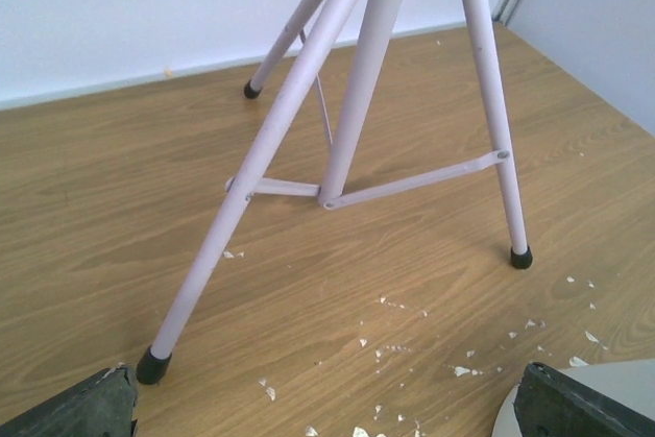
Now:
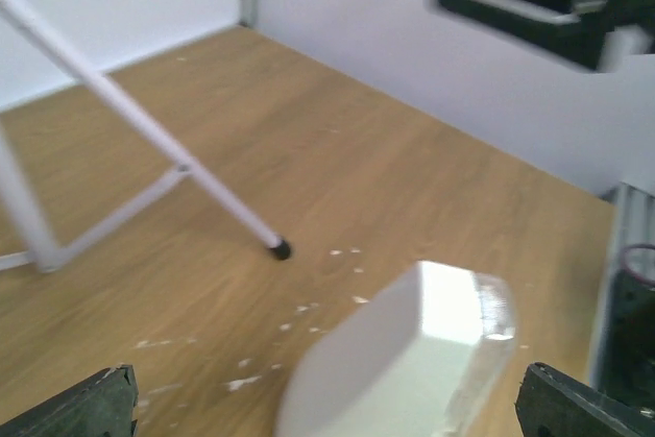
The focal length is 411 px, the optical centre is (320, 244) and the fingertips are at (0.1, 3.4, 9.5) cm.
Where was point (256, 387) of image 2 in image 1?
[478, 381]
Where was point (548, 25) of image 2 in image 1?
out of view
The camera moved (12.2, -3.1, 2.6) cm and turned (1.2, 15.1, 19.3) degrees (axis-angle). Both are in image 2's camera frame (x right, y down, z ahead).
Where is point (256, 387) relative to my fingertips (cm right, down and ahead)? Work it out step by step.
Match in image 1: (478, 381)
Lens distortion: small
Corrected for the turn = (478, 381) rotated by (-1.2, -15.1, -19.3) degrees = (399, 341)
Shift in x = 399 - 256 = 143 px
Pixels from centre = 399 - 320 = 79 px
Depth = (focal length * move right - pixels from centre * move ahead) / shift = (411 * 12.2 - 79 * 2.6) / 143 = (5014.2 - 205.4) / 143 = 4808.8 / 143 = 33.6 cm
Right of the camera = (x - centre x) * depth / focal length = (256 - 320) * 33.6 / 411 = -5.2 cm
Down from the camera = (y - centre y) * depth / focal length = (387 - 244) * 33.6 / 411 = 11.7 cm
From the fingertips = (right, down, depth) - fingertips = (-5.2, 11.7, 33.6) - (0.1, 3.4, 9.5) = (-5.3, 8.3, 24.1) cm
Is that point where the fingertips would close? no
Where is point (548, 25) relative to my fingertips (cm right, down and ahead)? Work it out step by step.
Match in image 1: out of view, so can't triangulate
Depth by eye: about 16.9 cm
Right of the camera: about 9.5 cm
Down from the camera: about -9.1 cm
From the fingertips = (right, down, depth) - fingertips = (9.5, -9.1, 16.9) - (0.1, 3.4, 9.5) = (9.4, -12.5, 7.4) cm
Is that point where the fingertips would close? no
